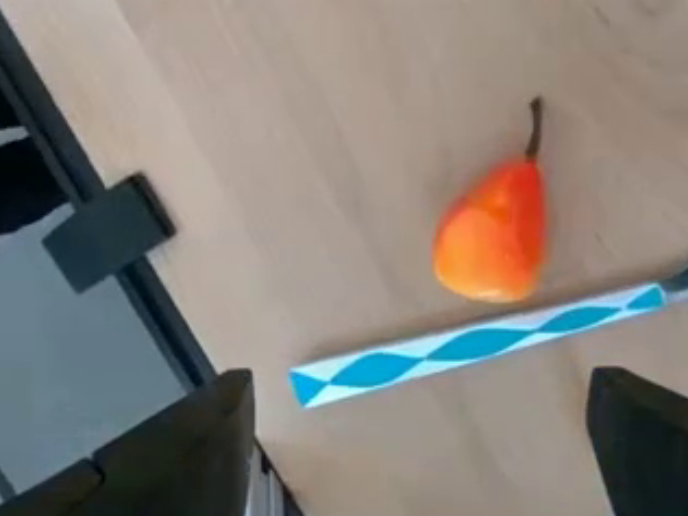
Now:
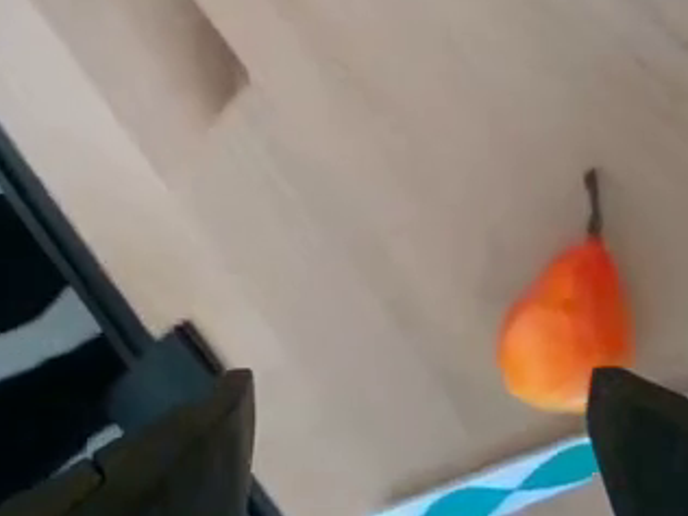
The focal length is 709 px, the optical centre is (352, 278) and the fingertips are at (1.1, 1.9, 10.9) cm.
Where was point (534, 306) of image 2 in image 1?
[471, 208]
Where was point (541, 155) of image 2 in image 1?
[496, 78]
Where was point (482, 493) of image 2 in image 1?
[394, 358]
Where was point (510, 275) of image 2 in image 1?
[453, 175]
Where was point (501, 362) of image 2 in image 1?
[435, 252]
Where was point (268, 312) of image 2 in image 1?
[225, 177]
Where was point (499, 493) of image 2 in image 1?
[409, 360]
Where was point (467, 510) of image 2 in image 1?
[378, 371]
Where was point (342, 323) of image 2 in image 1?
[294, 197]
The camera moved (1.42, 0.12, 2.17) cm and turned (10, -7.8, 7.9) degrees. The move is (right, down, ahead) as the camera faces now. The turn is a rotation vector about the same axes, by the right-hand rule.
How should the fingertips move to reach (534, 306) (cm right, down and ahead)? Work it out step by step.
In image 1: (471, 208)
Lens distortion: small
Corrected for the turn = (471, 208) rotated by (-10, 7.8, -7.9) degrees = (570, 309)
Shift in x = 570 - 534 = 36 px
Pixels from centre = 570 - 352 = 218 px
Depth = (focal length * move right - pixels from centre * move ahead) / shift = (709 * 1.42 - 218 * 2.17) / 36 = (1006.78 - 473.06) / 36 = 533.72 / 36 = 14.8 cm
Right of the camera = (x - centre x) * depth / focal length = (534 - 352) * 14.8 / 709 = 3.8 cm
Down from the camera = (y - centre y) * depth / focal length = (306 - 278) * 14.8 / 709 = 0.6 cm
From the fingertips = (right, down, depth) - fingertips = (3.8, 0.6, 14.8) - (1.1, 1.9, 10.9) = (2.7, -1.3, 3.9) cm
Would the fingertips close on that exact spot? no
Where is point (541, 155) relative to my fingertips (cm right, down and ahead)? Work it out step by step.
In image 1: (496, 78)
Lens distortion: small
Corrected for the turn = (496, 78) rotated by (-10, 7.8, -7.9) degrees = (572, 178)
Shift in x = 572 - 541 = 31 px
Pixels from centre = 572 - 352 = 220 px
Depth = (focal length * move right - pixels from centre * move ahead) / shift = (709 * 1.42 - 220 * 2.17) / 31 = (1006.78 - 477.4) / 31 = 529.38 / 31 = 17.1 cm
Right of the camera = (x - centre x) * depth / focal length = (541 - 352) * 17.1 / 709 = 4.6 cm
Down from the camera = (y - centre y) * depth / focal length = (155 - 278) * 17.1 / 709 = -3.0 cm
From the fingertips = (right, down, depth) - fingertips = (4.6, -3.0, 17.1) - (1.1, 1.9, 10.9) = (3.5, -4.9, 6.2) cm
Would the fingertips close on that exact spot? no
